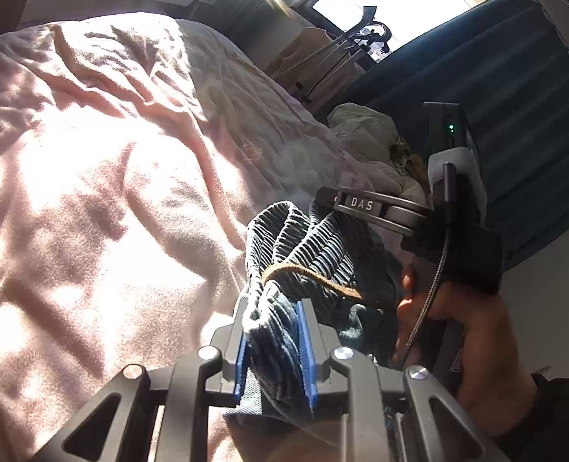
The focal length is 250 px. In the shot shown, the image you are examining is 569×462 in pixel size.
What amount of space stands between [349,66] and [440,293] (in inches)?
56.49

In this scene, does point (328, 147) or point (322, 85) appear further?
point (322, 85)

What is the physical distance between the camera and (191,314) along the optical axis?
14.9cm

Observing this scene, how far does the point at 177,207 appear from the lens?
0.576 ft

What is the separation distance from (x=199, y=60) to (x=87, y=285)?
36.2cm

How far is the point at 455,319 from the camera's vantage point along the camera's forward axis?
4.97 inches

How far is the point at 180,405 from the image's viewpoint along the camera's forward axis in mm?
50

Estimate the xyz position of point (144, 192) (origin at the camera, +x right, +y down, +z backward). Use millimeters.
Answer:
(-102, -29, -162)

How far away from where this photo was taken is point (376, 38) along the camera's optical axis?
80.9cm

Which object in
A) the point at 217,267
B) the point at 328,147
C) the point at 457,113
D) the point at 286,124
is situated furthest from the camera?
the point at 328,147

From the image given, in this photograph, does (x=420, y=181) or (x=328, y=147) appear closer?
(x=328, y=147)

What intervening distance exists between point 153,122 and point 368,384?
258mm

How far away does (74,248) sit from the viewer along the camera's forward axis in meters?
0.108

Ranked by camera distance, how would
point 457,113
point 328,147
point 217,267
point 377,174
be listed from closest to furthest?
1. point 457,113
2. point 217,267
3. point 328,147
4. point 377,174

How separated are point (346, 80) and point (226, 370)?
4.900 ft

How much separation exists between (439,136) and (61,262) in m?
0.246

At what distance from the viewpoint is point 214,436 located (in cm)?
11.3

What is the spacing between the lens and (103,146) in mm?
150

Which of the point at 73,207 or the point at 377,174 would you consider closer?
the point at 73,207

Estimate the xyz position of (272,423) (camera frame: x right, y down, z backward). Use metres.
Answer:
(-0.007, 0.138, -0.140)

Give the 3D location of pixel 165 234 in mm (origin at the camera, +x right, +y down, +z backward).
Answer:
(-82, 2, -159)

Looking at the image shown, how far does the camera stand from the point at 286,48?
3.683 feet

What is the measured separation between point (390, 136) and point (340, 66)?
0.421m
